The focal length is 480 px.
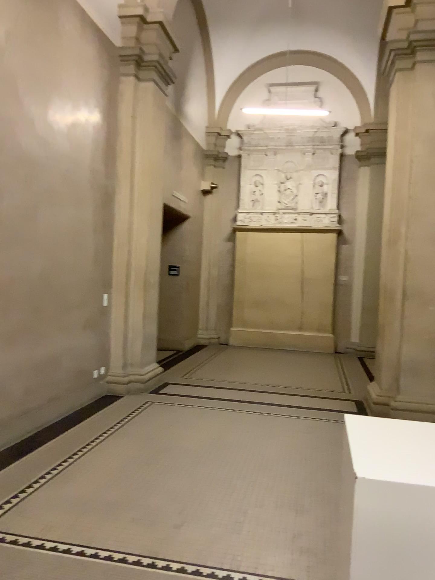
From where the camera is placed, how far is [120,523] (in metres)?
2.85

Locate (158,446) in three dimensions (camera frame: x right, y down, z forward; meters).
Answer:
(-0.51, 1.35, 4.12)

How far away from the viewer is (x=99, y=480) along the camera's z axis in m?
3.42

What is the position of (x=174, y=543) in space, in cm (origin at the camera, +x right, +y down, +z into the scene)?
(-24, 141, 265)

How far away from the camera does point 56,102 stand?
4.67 metres

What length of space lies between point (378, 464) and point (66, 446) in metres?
3.31

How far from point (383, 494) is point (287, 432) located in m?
3.45

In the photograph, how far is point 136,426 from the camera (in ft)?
15.2

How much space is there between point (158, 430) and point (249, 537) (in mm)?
1928

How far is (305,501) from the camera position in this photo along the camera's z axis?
3.21m

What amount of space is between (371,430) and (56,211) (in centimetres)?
390

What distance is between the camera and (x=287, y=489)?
3367mm

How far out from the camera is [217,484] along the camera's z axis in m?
3.41

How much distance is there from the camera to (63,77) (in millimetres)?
4812

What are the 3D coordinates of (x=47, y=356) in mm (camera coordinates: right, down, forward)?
(-1630, 643, 4590)

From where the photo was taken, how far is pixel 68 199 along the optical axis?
16.1 ft

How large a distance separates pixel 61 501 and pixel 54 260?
233 cm
